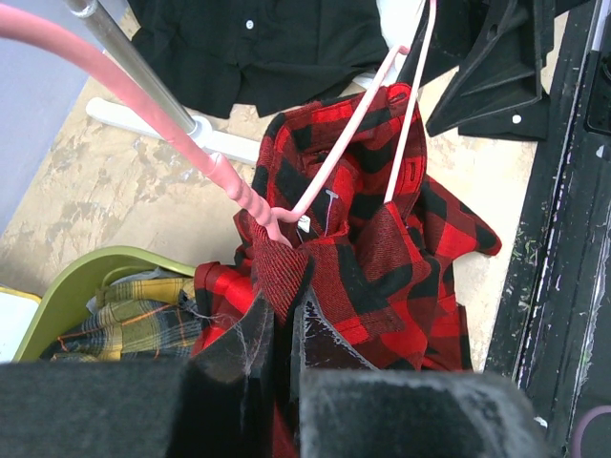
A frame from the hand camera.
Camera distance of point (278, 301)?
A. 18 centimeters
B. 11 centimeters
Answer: B
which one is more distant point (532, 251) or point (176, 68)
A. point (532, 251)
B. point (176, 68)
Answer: B
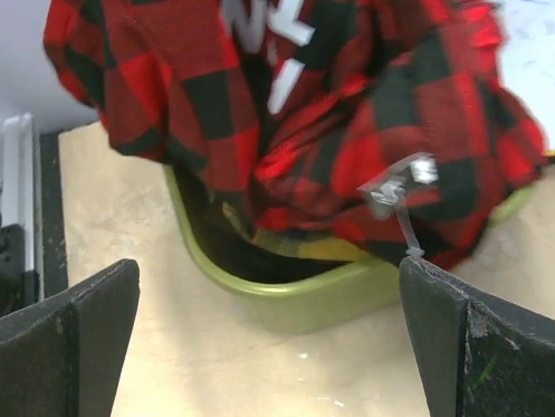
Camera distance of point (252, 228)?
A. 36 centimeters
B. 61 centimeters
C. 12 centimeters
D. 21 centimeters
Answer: A
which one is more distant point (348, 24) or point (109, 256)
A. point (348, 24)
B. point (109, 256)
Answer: B
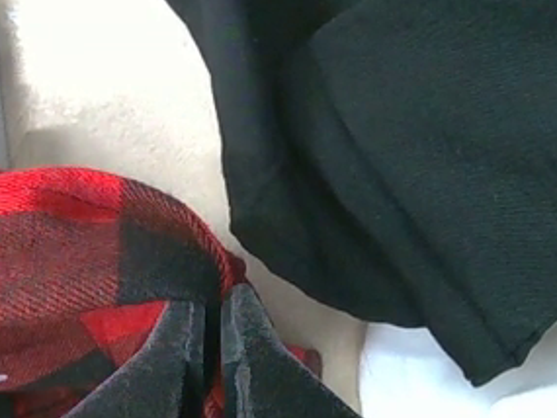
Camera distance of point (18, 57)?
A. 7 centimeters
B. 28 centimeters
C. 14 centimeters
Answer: B
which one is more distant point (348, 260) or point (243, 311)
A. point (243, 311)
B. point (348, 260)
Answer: B
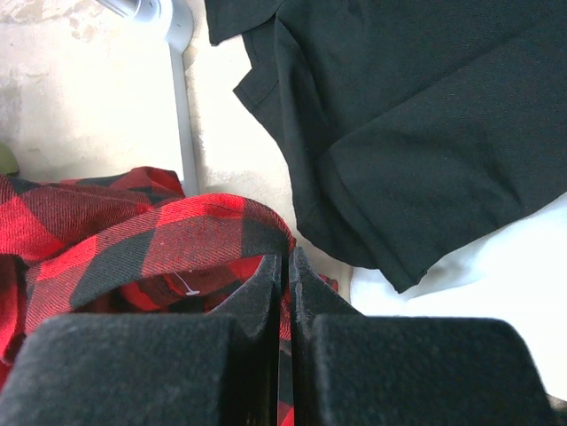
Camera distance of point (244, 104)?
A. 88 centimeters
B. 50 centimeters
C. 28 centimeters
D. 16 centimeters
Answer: C
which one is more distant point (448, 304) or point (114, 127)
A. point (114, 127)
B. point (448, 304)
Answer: A
